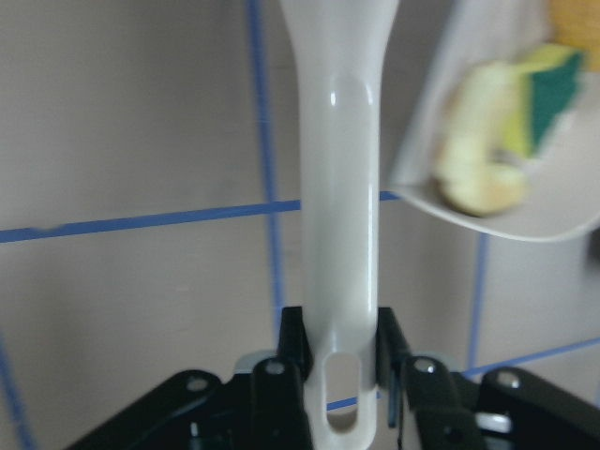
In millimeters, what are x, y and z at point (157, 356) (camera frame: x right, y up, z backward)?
(-140, -124, -409)

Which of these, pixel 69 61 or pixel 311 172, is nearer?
pixel 311 172

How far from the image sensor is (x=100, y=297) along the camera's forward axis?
14.77 inches

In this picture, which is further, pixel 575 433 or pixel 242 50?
pixel 242 50

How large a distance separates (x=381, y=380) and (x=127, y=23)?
30.7 centimetres

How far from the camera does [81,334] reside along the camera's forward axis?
38.0 cm

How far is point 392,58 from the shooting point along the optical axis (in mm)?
385

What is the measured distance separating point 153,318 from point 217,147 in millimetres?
165

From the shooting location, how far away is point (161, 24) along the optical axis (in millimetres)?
325

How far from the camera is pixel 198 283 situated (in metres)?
0.399

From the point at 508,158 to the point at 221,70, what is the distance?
29.0 cm

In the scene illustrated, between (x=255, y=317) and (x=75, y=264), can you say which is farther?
(x=255, y=317)

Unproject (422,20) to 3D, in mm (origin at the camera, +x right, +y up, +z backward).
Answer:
(100, 178, -382)

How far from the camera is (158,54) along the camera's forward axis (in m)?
0.331

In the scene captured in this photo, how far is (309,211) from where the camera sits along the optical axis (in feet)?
0.441

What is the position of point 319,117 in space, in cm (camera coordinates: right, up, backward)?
(0.3, 3.1, -12.7)

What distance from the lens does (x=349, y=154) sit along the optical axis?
0.127m

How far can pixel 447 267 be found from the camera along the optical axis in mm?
482

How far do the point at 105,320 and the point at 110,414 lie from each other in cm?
10.1

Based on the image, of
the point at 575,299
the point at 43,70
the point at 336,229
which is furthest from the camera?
the point at 575,299

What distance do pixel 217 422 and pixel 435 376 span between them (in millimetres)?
52

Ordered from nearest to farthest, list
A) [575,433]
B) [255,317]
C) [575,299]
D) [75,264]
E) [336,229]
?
[575,433] < [336,229] < [75,264] < [255,317] < [575,299]

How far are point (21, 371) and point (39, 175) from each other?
0.571 ft
